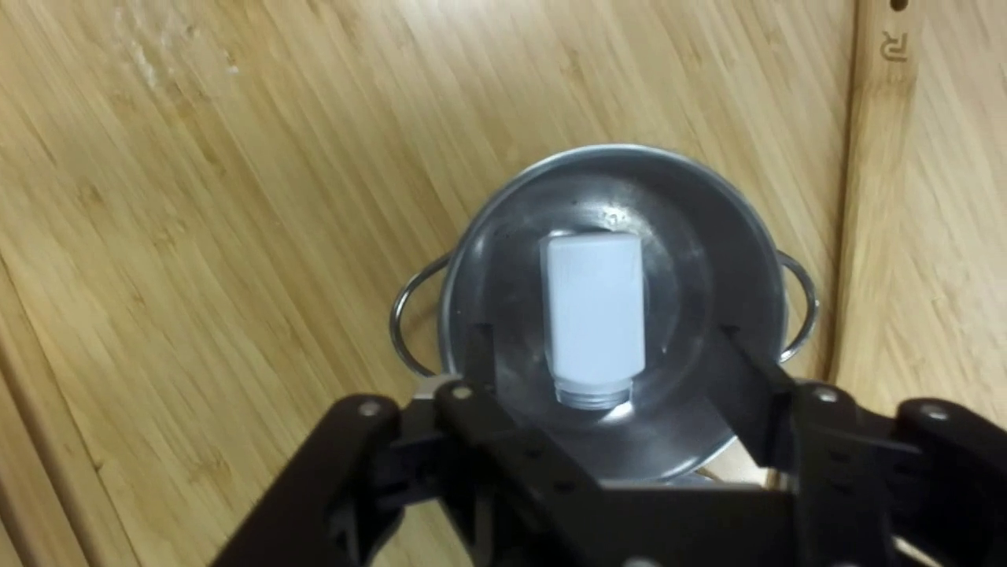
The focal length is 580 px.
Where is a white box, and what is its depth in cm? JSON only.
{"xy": [595, 307], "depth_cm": 20.0}
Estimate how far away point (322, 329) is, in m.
0.249
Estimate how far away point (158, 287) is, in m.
0.244
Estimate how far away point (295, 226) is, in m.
0.242
